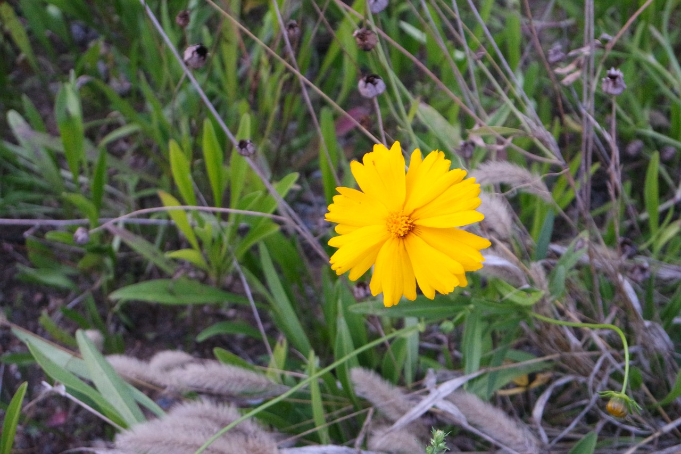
[INFO] depth of the green stem at (595, 327): 26.8 cm
[INFO] pixel (354, 236) or pixel (114, 369) nearer camera: pixel (354, 236)
[INFO] the yellow petal at (455, 245) distance from lens: 25.9 cm
[INFO] the green leaf at (175, 292) depth estimate: 37.7 cm
[INFO] measured distance the green stem at (595, 327) to the yellow petal at (455, 245): 5.3 cm
